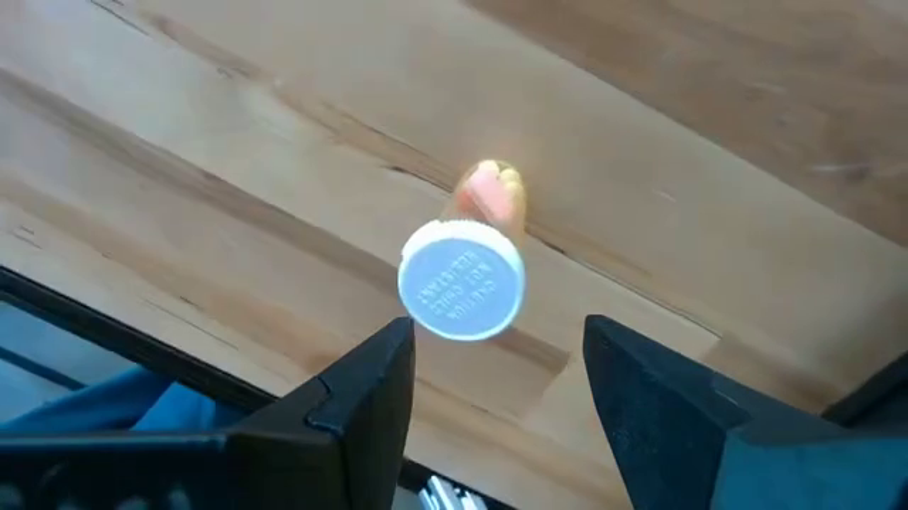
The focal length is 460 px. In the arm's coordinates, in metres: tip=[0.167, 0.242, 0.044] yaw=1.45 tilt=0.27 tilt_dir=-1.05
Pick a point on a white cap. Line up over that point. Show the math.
White cap: pixel (451, 248)
Spot straight below the gripper: (530, 234)
Gap right in the picture ≈ -0.010 m
Gap up in the picture ≈ 0.030 m (measured in the arm's xy plane; from this camera angle, the point appears below the landing spot)
Picture right, in the arm's axes = (cos(yaw), sin(yaw)) = (cos(1.45), sin(1.45)) = (0.121, 0.993)
Picture up, in the arm's axes = (-sin(yaw), cos(yaw)) = (-0.993, 0.121)
Move = gap right × picture right + gap up × picture up = -0.010 × (0.121, 0.993) + 0.030 × (-0.993, 0.121) = (-0.031, -0.006) m
Goal = tip + move = (0.167, 0.242) + (-0.031, -0.006) = (0.136, 0.236) m
Distance to move = √((-0.031)² + (-0.006)²) = 0.032 m
Lined up already (within 0.02 m)? 0.032 ≥ 0.02, so no
